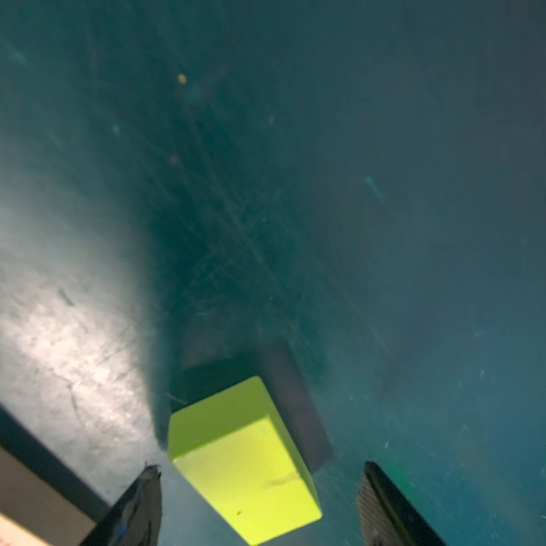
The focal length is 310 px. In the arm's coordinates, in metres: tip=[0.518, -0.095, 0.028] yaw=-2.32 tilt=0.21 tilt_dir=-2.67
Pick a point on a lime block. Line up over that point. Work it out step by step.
Lime block: at (244, 462)
Where the gripper would land: (263, 456)
Offset right in the picture ≈ -0.007 m
Offset up in the picture ≈ 0.012 m
Picture right, in the arm's axes = (cos(yaw), sin(yaw)) = (cos(-2.32), sin(-2.32)) = (-0.681, -0.732)
Picture up, in the arm's axes = (-sin(yaw), cos(yaw)) = (0.732, -0.681)
Move = offset right × picture right + offset up × picture up = -0.007 × (-0.681, -0.732) + 0.012 × (0.732, -0.681) = (0.014, -0.003) m
Target = tip + move = (0.518, -0.095) + (0.014, -0.003) = (0.532, -0.098) m
Length of the move = √(0.014² + (-0.003)²) = 0.014 m
Lined up to begin with (within 0.02 m)? 0.014 < 0.02, so yes
